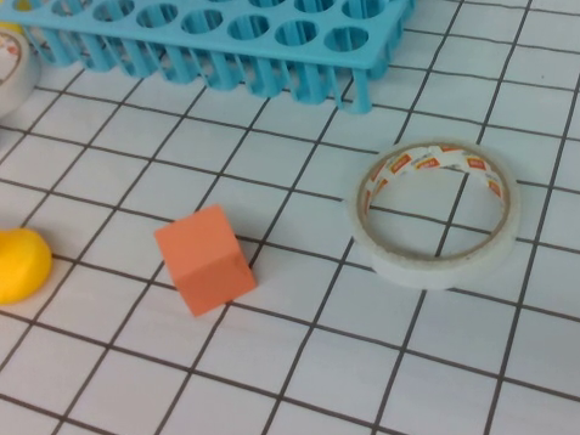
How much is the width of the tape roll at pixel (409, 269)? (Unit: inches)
3.6 inches

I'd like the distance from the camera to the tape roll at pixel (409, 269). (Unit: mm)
I'd say 374 millimetres.

